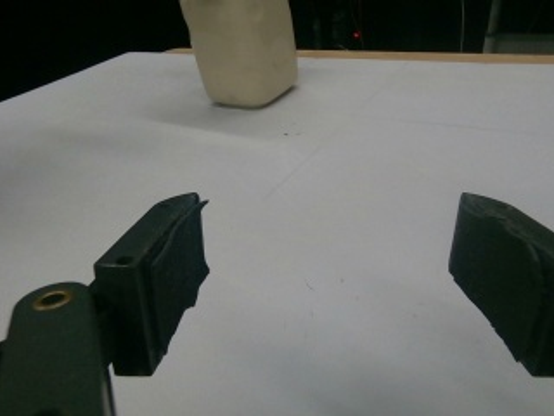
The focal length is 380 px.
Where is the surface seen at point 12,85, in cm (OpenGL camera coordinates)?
(-52.2, 24.2, -76.8)

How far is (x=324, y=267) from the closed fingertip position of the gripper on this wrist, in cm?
8.1

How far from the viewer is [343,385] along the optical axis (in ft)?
0.462

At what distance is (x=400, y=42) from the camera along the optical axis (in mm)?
1591

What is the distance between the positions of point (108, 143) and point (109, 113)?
3.32 inches

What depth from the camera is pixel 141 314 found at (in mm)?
72

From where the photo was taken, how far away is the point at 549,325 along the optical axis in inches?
2.71

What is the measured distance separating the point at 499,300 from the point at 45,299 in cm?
9.3

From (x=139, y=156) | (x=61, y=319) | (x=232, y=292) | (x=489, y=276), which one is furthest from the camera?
(x=139, y=156)

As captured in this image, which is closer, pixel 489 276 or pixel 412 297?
pixel 489 276

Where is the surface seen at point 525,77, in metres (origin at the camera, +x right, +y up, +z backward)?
(0.227, 0.119, -0.329)

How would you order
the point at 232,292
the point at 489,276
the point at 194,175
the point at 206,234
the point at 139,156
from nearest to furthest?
the point at 489,276 → the point at 232,292 → the point at 206,234 → the point at 194,175 → the point at 139,156

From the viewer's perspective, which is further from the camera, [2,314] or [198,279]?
[2,314]

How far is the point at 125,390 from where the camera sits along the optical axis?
15.5 cm

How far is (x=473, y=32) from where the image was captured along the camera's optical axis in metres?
1.389

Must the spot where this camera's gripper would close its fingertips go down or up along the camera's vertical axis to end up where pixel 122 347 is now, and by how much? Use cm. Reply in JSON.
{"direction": "down", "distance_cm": 1.9}

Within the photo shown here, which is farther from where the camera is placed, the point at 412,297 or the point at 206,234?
the point at 206,234

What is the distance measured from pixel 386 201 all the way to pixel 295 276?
3.00 inches

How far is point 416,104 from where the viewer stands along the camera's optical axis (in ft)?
1.056

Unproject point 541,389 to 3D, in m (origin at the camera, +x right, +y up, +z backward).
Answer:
(0.093, -0.064, -0.127)

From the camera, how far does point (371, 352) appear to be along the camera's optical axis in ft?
0.489

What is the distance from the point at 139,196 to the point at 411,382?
0.215m

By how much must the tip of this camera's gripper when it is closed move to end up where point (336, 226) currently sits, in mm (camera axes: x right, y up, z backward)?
(19, -2, -101)

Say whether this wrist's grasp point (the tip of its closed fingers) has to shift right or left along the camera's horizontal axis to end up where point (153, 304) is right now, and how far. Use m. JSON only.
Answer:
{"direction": "left", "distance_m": 0.039}

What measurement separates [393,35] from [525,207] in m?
1.626

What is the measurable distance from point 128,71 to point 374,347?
55.5 cm

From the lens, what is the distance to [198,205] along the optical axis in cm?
9.8
